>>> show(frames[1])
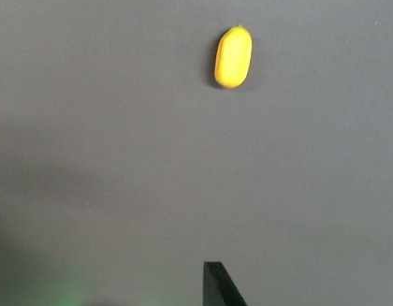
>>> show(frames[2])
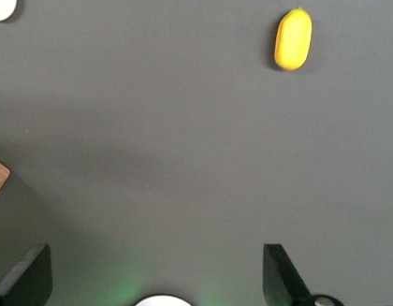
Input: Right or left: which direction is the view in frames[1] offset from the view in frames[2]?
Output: Right.
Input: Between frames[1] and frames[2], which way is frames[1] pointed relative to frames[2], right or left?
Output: Right.
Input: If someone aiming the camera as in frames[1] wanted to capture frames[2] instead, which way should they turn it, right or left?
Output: Left.
